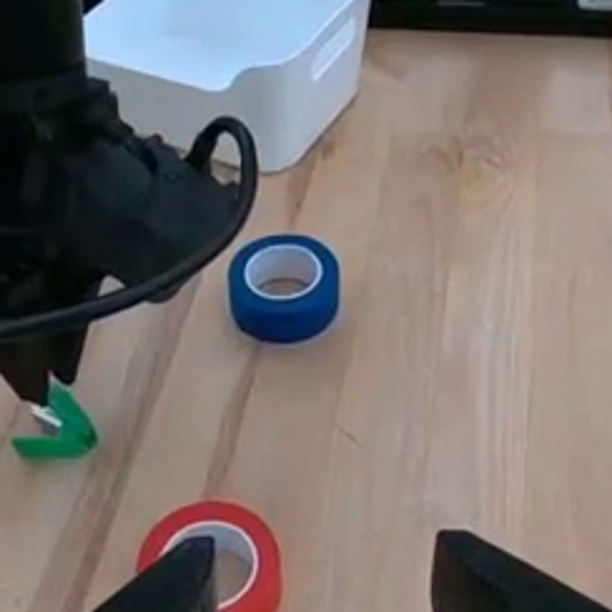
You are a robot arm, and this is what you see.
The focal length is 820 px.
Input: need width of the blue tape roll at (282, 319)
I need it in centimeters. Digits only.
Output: 5.8
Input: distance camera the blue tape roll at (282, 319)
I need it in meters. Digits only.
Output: 0.430
